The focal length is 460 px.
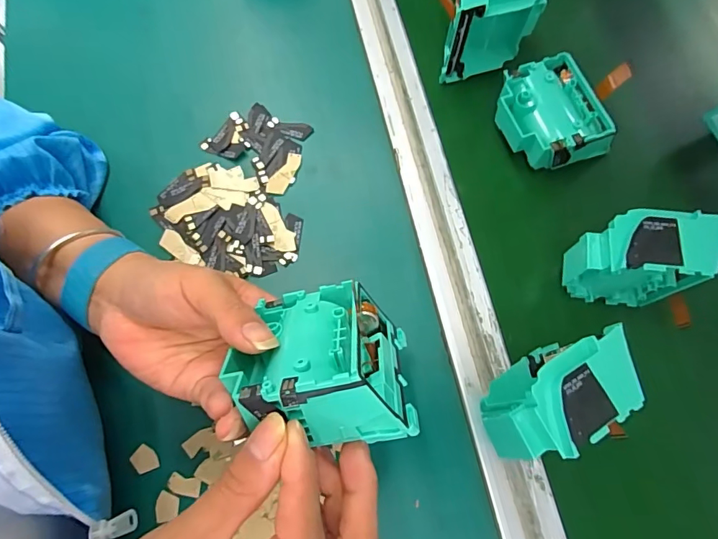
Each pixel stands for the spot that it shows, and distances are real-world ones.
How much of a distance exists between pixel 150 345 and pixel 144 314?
0.018 metres

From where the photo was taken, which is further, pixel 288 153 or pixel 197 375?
pixel 288 153

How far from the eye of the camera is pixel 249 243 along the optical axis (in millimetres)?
331

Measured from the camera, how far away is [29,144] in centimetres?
28.4

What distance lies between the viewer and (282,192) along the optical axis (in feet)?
1.133

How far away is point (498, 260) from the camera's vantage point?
13.53 inches

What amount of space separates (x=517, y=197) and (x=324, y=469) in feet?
0.812

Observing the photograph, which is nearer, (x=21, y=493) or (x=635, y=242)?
(x=21, y=493)

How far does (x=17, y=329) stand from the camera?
0.219 metres

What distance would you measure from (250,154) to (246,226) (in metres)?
0.061

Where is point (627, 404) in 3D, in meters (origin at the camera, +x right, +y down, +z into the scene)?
(0.137, 0.069, 0.234)

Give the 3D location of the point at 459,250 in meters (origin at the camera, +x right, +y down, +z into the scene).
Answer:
(0.073, -0.014, 0.332)

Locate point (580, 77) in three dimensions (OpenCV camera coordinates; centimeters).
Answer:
(16.3, -14.2, 33.7)

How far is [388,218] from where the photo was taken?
0.339 metres

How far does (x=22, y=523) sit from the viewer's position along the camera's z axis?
20.2 cm

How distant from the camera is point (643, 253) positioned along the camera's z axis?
258 mm

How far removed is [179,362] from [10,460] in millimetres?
81

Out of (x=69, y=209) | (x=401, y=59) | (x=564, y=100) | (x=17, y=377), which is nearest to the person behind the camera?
(x=17, y=377)

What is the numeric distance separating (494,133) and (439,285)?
0.137m

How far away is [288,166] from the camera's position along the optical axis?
0.348 metres

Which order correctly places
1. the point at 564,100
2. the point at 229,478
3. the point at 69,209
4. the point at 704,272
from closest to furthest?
1. the point at 229,478
2. the point at 704,272
3. the point at 69,209
4. the point at 564,100

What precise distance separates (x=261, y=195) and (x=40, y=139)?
0.143 m

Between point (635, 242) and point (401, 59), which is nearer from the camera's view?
point (635, 242)
